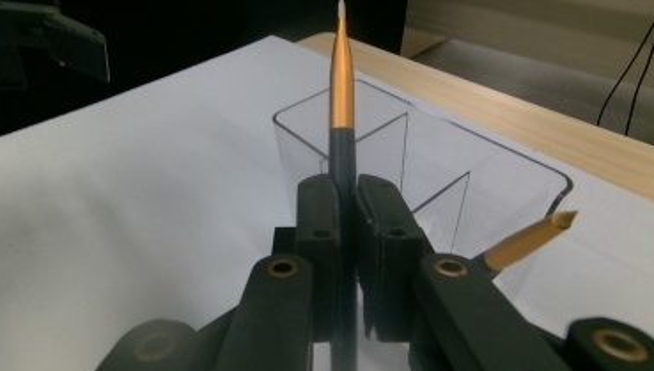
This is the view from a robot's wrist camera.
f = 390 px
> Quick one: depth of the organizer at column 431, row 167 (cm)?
The scene depth at the organizer at column 431, row 167 is 20.9 centimetres.
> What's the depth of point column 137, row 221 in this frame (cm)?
The distance from the camera to point column 137, row 221 is 28.8 centimetres.
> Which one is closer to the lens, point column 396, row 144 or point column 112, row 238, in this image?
In the depth comparison of point column 396, row 144 and point column 112, row 238, the closer one is point column 396, row 144.
